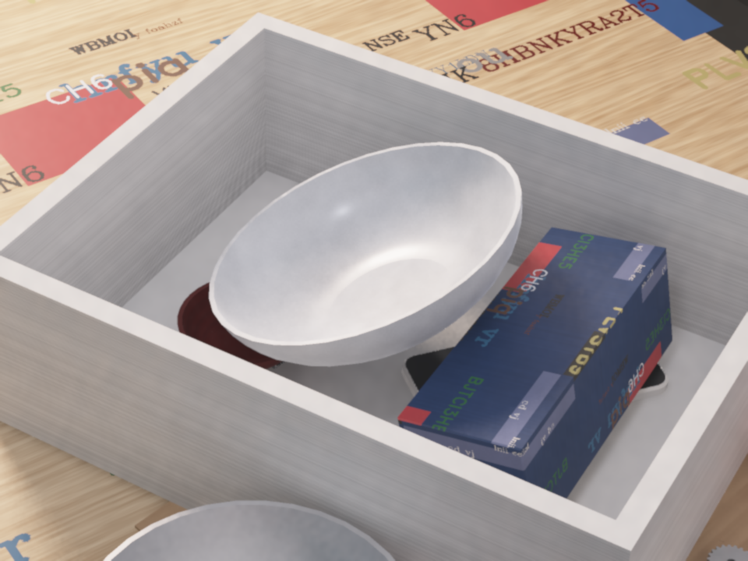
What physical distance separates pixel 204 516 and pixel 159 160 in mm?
267

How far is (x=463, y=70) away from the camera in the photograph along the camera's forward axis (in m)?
1.331

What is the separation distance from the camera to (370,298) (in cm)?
105.3

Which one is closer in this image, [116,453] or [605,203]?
[116,453]

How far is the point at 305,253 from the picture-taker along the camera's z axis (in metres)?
1.093

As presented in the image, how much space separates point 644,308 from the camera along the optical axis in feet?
3.361

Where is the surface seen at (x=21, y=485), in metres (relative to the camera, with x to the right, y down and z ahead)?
(-0.201, 0.117, 0.997)

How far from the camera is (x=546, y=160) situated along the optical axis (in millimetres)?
1086

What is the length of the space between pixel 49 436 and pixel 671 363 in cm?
38.1

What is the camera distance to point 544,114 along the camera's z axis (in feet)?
3.540

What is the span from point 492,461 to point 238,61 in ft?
1.141

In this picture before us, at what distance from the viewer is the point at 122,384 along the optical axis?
947 millimetres

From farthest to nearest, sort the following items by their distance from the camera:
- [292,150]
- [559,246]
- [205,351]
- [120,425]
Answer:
[292,150], [559,246], [120,425], [205,351]

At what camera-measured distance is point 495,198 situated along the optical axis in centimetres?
104.6

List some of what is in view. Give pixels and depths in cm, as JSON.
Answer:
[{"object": "box", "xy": [552, 360], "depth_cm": 96.5}]

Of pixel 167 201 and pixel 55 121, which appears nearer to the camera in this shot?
pixel 167 201

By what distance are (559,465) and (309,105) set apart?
1.095 ft

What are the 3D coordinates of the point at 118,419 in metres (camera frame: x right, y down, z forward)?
(-0.142, 0.077, 0.969)
